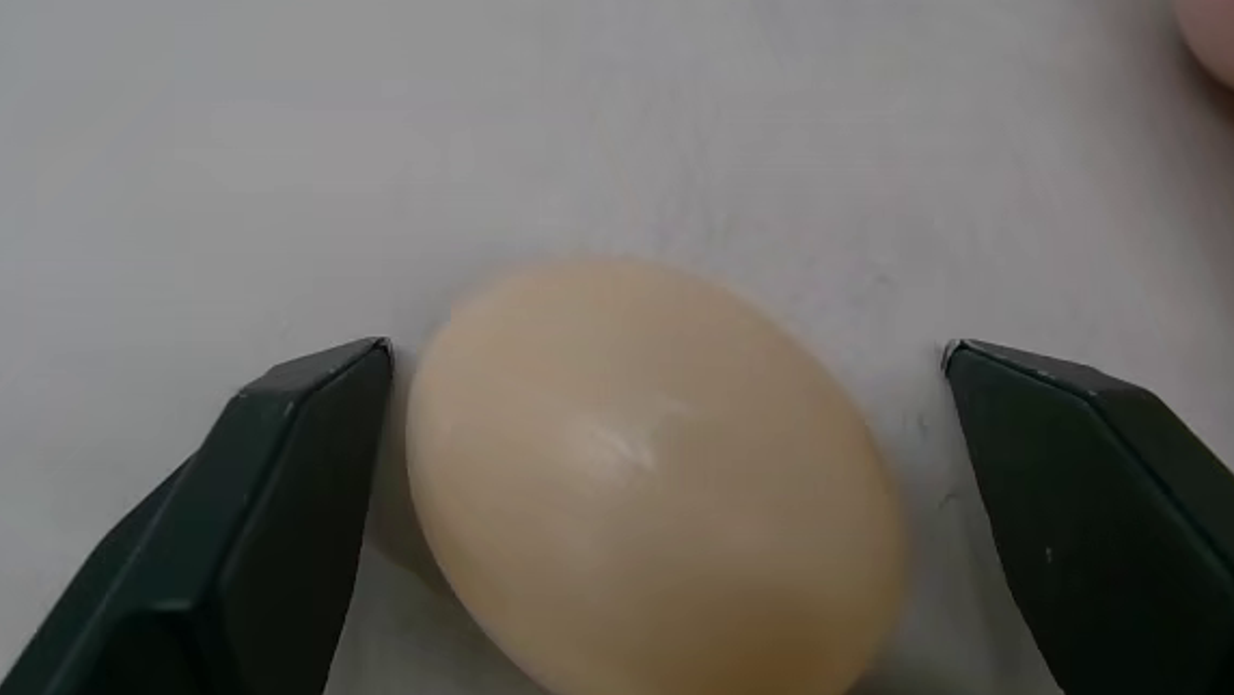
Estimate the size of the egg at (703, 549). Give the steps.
Real size ~ 4.9 cm
Endpoints: (461, 307), (844, 690)
Size in pixels = sqrt((844 - 461)**2 + (690 - 307)**2) = 542 px
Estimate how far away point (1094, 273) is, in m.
0.110
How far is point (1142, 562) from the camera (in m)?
0.067
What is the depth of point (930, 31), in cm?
12.8
